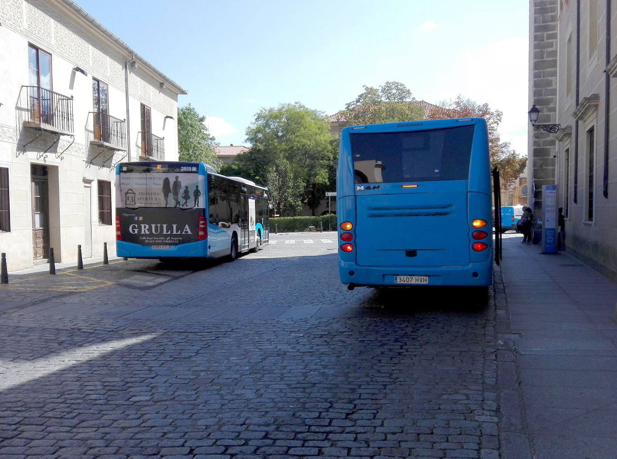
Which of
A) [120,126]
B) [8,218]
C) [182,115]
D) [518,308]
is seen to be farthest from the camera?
[182,115]

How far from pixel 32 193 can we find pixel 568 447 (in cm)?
1717

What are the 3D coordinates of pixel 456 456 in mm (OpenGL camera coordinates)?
(922, -1412, -3652)

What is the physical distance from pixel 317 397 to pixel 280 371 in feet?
2.97

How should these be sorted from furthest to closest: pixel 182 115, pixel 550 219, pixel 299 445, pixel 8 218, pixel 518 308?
pixel 182 115, pixel 550 219, pixel 8 218, pixel 518 308, pixel 299 445

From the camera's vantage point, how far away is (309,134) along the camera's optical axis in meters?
59.5

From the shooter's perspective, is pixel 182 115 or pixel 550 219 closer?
pixel 550 219

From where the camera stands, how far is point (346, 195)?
8.88 m

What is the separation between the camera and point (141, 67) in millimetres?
25547

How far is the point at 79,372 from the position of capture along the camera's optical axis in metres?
5.77

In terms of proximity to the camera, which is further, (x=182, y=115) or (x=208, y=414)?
(x=182, y=115)

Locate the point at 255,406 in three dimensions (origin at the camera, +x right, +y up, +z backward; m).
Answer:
(-0.42, -1.41, -4.66)

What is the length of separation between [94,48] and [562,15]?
1687 cm

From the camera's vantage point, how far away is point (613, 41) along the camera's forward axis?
1241cm

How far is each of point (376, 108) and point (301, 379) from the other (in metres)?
45.7

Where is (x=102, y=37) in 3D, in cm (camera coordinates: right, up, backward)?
(-756, 703, -2147)

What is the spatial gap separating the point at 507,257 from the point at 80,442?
53.8 ft

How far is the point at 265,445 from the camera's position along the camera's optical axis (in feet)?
12.6

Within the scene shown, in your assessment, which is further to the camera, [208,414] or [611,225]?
[611,225]

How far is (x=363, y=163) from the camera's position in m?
8.87

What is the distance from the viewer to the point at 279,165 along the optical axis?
51906 millimetres

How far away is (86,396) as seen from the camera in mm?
4980

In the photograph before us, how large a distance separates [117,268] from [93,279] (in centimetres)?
270
